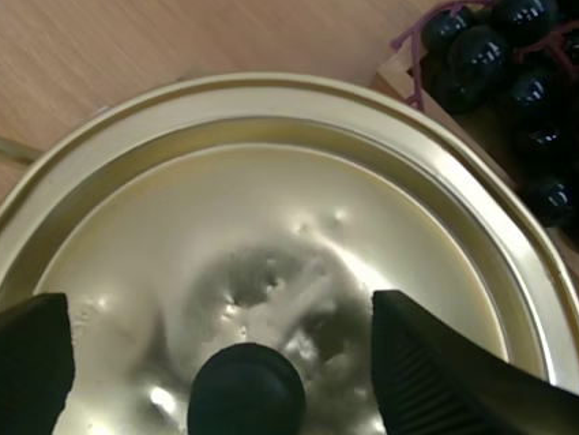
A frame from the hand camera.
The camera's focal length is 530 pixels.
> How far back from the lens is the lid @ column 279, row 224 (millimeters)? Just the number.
145
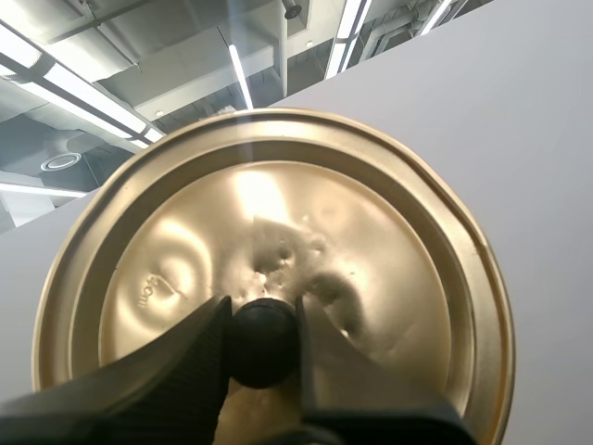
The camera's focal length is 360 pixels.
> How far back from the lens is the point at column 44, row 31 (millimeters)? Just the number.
1584
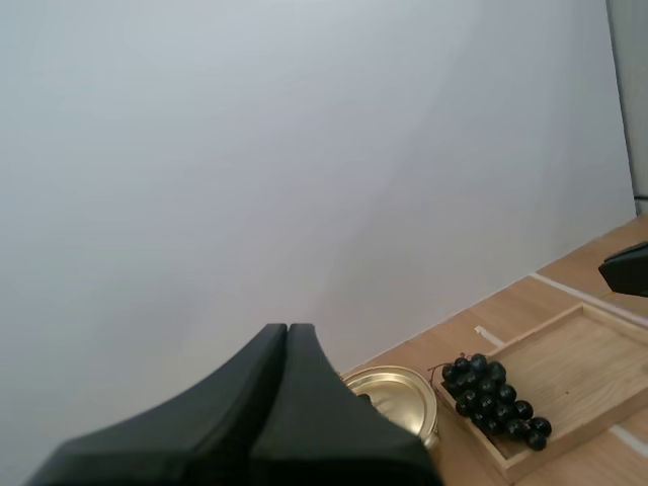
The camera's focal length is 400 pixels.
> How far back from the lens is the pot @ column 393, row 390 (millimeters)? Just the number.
507
